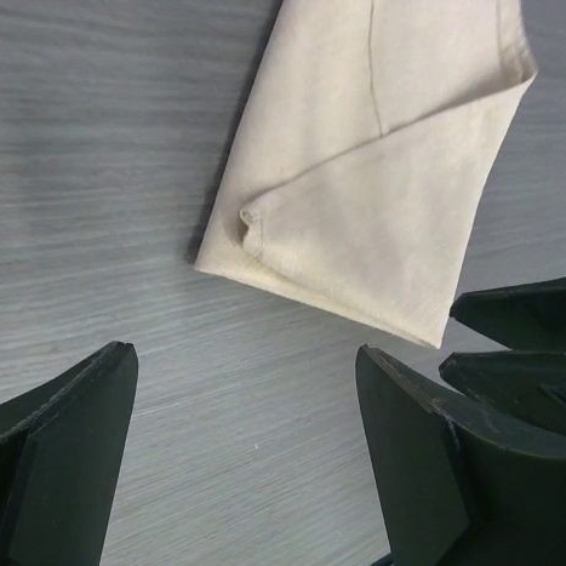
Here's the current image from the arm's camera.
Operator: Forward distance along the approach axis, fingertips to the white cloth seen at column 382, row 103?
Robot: Approximately 0.216 meters
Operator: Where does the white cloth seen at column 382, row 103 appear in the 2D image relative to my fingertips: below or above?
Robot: Above
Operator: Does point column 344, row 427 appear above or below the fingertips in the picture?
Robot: Below
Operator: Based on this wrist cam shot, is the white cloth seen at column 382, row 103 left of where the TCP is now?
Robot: No
